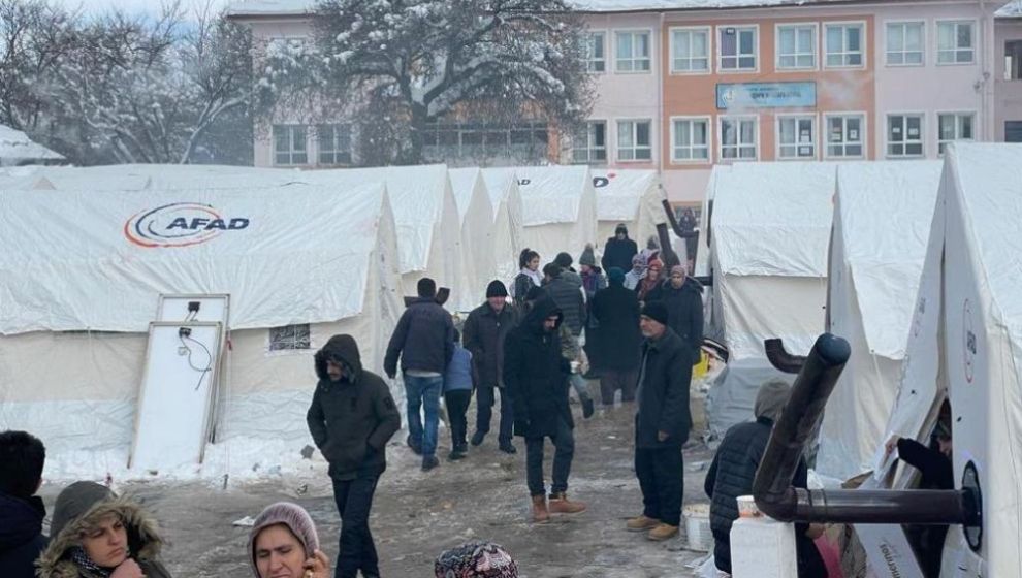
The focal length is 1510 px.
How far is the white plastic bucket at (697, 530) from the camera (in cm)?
1058.6
